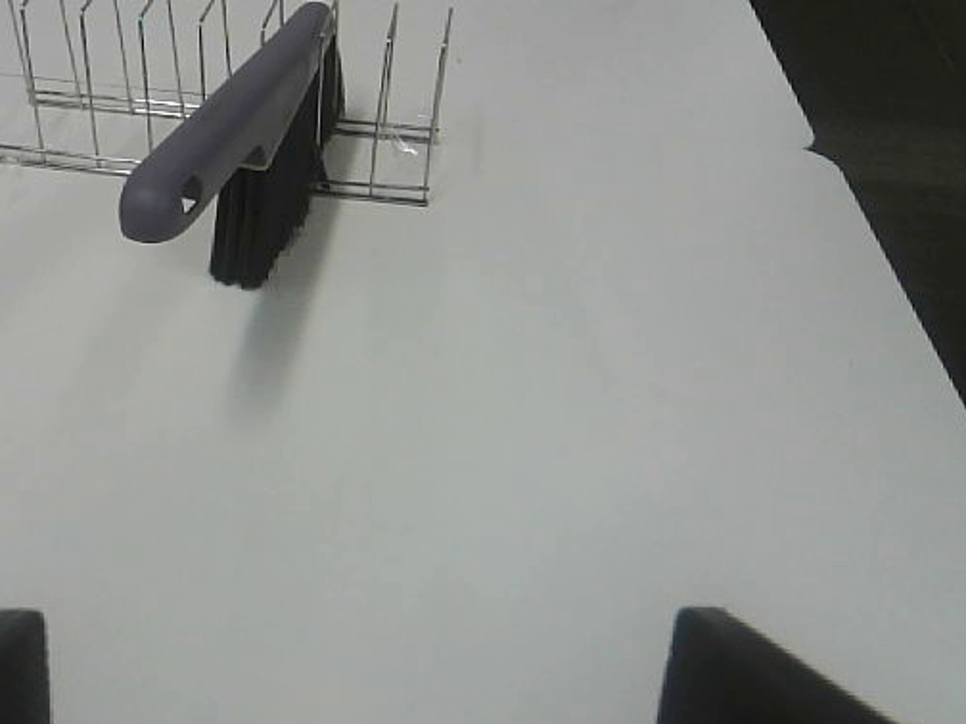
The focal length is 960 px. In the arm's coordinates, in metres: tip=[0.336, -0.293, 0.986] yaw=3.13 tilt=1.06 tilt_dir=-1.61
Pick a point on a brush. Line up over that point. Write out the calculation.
Brush: at (230, 135)
Going straight down, the gripper lands: below the image
Error right in the image ≈ -0.047 m
Error up in the image ≈ 0.340 m
Image right, in the arm's axes = (cos(yaw), sin(yaw)) = (cos(3.13), sin(3.13)) = (-1.000, 0.012)
Image up, in the arm's axes = (-sin(yaw), cos(yaw)) = (-0.012, -1.000)
Move = error right * image right + error up * image up = -0.047 * (-1.000, 0.012) + 0.340 * (-0.012, -1.000) = (0.043, -0.341) m
Target = tip + move = (0.336, -0.293) + (0.043, -0.341) = (0.379, -0.634) m
Length of the move = sqrt(0.043^2 + (-0.341)^2) = 0.344 m
Lined up before the move (within 0.02 m)? 0.344 >= 0.02, so no
